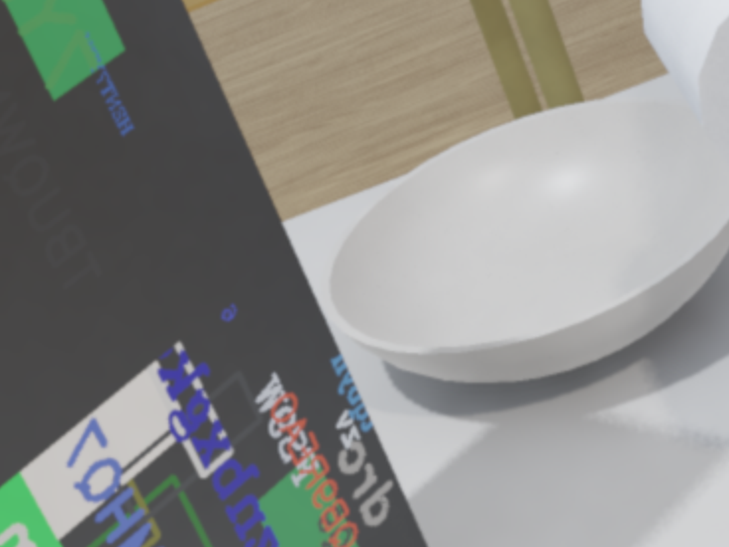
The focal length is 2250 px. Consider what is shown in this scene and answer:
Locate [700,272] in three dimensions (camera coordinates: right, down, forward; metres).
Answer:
(0.098, 0.000, 0.657)

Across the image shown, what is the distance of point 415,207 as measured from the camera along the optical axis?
29.83 inches

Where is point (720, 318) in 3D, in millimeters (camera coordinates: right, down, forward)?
(108, 14, 683)

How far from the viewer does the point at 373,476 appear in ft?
1.910

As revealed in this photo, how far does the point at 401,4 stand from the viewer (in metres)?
2.653

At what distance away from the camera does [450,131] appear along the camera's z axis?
2315mm

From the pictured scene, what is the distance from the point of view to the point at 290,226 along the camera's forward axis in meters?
0.843

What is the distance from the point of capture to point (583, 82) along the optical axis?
2.299 m

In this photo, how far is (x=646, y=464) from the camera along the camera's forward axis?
63.3cm

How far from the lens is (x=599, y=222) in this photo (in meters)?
0.747

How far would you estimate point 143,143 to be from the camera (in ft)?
1.708
